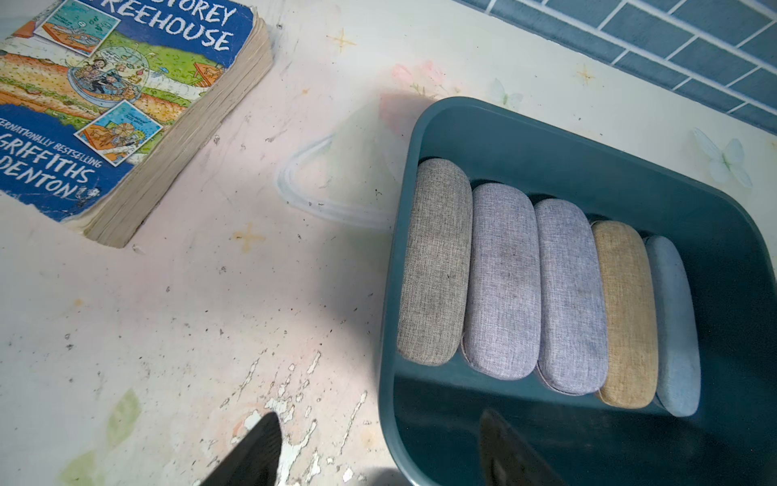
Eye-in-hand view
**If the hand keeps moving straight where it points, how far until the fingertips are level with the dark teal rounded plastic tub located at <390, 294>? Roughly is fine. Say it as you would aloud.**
sixty-eight millimetres

